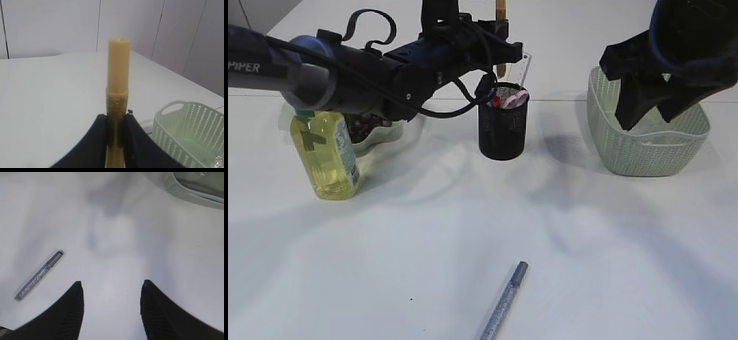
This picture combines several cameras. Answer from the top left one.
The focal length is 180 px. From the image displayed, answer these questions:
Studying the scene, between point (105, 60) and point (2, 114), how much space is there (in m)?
0.508

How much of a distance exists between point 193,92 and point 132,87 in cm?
22.5

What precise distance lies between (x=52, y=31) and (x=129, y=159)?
800 mm

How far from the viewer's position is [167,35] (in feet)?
3.744

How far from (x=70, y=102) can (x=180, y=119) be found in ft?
0.958

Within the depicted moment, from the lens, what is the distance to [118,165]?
123 millimetres

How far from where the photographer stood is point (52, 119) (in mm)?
445

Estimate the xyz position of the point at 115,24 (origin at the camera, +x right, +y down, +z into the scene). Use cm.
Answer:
(2.0, -31.2, 93.1)

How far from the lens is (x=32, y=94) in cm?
53.2

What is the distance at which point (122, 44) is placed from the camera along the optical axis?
10.0cm

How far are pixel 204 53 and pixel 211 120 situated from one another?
981 mm

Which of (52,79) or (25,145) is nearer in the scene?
(25,145)

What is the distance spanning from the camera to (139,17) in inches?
38.75

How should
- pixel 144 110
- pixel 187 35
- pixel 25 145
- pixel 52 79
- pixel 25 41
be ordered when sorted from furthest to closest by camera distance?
pixel 187 35 > pixel 25 41 > pixel 52 79 > pixel 144 110 > pixel 25 145

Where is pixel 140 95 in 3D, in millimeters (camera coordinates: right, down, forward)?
(92, 39, 594)

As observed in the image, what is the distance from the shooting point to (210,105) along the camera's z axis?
23.27 inches

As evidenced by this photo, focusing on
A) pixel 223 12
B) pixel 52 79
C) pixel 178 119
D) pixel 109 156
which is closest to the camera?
pixel 109 156

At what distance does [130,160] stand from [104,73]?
63.3cm

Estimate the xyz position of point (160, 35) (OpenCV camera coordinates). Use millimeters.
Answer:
(304, -304, 1116)

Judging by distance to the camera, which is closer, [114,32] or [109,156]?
[109,156]

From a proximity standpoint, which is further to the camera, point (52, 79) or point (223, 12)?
point (223, 12)

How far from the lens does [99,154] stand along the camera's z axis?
0.254 feet

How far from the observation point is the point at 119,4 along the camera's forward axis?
893 millimetres
